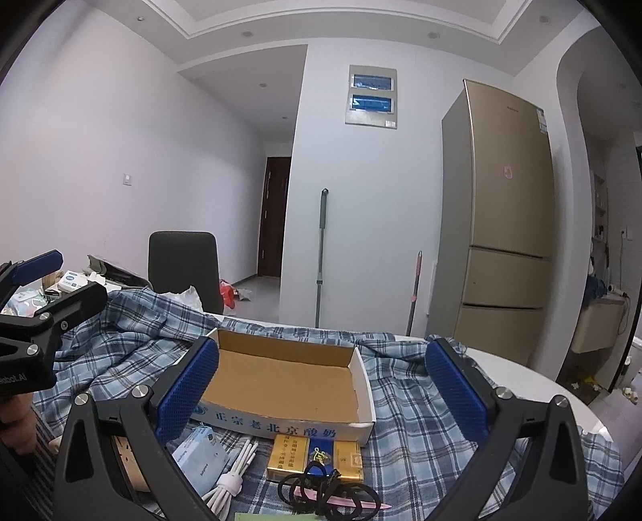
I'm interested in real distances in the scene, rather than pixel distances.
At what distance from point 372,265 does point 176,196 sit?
1941 mm

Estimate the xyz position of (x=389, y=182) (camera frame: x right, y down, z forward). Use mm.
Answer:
(420, -514, 1377)

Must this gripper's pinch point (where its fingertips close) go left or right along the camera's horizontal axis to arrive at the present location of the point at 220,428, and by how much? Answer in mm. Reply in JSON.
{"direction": "left", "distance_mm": 111}

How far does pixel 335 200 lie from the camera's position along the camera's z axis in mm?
1442

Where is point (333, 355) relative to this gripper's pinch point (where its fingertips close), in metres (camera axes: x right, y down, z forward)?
(0.021, 0.108, 0.257)

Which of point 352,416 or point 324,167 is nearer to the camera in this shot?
point 352,416

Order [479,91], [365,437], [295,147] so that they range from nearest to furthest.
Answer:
[365,437]
[479,91]
[295,147]

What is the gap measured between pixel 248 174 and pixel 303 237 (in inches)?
103.97

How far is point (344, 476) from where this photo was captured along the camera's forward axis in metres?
0.16

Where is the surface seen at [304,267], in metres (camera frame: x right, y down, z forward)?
(-0.095, -0.004, 1.515)

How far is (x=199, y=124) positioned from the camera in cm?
210.3

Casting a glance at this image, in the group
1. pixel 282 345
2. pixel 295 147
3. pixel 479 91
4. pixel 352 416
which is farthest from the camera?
pixel 295 147

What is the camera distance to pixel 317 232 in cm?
148.1

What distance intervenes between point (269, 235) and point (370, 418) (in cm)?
425.1

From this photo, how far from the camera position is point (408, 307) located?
1.45 meters

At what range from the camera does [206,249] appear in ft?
3.60

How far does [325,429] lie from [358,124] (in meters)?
1.58

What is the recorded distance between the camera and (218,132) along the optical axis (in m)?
2.50

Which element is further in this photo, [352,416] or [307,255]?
[307,255]

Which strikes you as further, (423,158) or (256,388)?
(423,158)

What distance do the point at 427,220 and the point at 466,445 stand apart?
1.36 meters

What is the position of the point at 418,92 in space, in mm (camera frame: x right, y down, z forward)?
(663, -1182, 1251)

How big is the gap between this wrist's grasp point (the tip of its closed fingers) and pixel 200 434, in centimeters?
15.4

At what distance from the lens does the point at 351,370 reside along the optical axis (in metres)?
0.37

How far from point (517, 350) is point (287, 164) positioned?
13.826 feet

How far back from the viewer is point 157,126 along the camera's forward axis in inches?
60.37

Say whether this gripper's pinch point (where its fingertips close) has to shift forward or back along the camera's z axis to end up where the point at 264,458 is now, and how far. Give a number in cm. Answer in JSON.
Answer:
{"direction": "forward", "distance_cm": 5.7}
